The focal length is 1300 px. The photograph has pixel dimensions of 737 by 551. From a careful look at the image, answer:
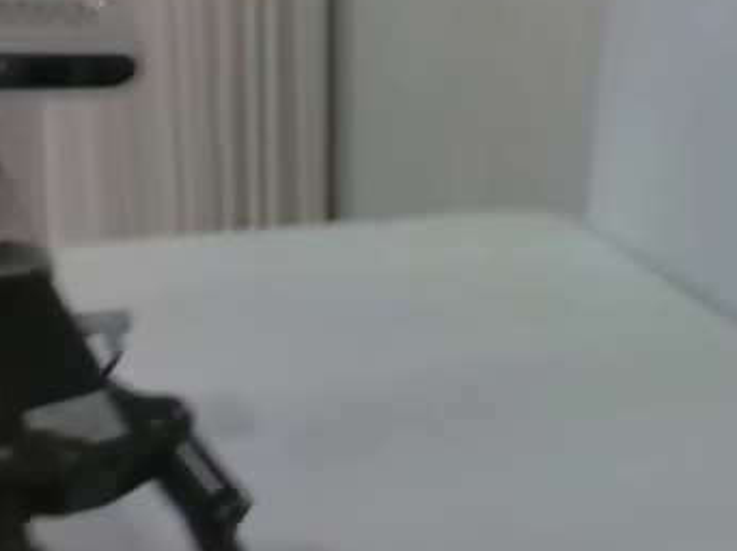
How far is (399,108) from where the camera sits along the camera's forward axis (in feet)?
5.01

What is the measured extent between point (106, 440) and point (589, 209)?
0.61 m

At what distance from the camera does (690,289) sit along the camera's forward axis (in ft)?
2.83

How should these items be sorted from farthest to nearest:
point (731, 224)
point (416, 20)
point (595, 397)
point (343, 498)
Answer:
point (416, 20)
point (731, 224)
point (595, 397)
point (343, 498)

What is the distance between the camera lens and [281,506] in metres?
0.58

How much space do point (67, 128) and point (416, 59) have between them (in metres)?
0.57

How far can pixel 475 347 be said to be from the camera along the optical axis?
2.477ft

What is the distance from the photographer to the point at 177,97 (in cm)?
177.1

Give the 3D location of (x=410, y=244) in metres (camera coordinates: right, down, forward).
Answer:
(0.030, -0.022, 0.928)

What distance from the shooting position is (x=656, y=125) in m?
0.89

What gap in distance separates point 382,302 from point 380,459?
0.684ft

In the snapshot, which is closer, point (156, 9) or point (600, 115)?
point (600, 115)

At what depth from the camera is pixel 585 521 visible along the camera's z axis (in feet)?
1.89

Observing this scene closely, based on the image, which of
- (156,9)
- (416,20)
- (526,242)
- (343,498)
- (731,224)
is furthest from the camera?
(156,9)

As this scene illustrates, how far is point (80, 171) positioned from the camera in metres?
1.81

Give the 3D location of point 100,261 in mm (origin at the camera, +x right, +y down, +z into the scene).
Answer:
(-179, -9, 875)

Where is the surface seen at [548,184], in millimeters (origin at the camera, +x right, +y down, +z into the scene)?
(157, -80, 1130)

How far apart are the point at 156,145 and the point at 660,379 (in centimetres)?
119.6

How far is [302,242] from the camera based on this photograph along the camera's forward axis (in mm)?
926

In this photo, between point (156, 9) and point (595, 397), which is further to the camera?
point (156, 9)

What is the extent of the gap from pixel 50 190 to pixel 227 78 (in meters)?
0.29

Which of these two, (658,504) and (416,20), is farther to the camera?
(416,20)

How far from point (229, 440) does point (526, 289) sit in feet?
0.92
